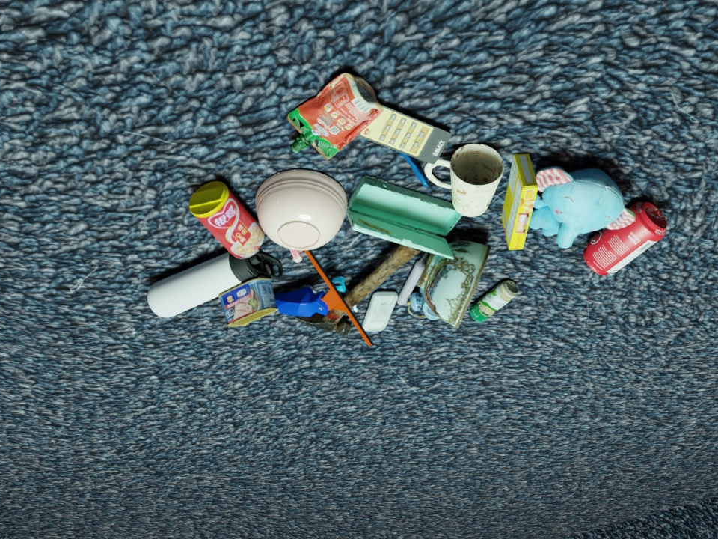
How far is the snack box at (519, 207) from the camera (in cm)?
111.0
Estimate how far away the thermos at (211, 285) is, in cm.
123.5
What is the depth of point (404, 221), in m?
1.08
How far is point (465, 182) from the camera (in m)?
1.03
